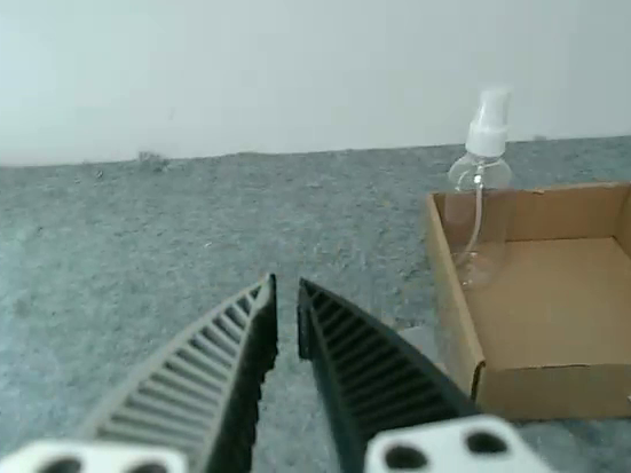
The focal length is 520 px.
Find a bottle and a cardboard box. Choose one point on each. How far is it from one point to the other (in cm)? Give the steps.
Bottle: at (476, 209), depth ≈ 34.0 cm
Cardboard box: at (584, 323), depth ≈ 34.1 cm
Gap in the image plane ≈ 10.3 cm
Depth gap = 34.1 - 34.0 = 0.1 cm
Distance = √(gap in the image plane² + depth gap²) = √(10.3² + 0.1²) = 10.3 cm
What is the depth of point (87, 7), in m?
0.465
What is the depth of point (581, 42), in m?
0.489
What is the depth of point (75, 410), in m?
0.311
